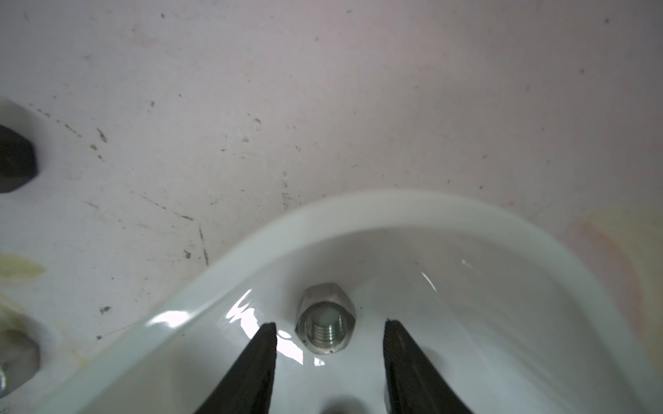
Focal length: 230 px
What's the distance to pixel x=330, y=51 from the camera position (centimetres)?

9.7 centimetres.

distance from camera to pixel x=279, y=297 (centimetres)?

10.6 centimetres.

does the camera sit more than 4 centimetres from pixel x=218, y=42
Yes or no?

Yes.

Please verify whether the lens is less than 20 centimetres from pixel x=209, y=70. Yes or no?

Yes.

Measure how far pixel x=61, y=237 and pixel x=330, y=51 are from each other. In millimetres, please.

138 millimetres.

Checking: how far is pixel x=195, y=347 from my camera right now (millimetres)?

108 millimetres.

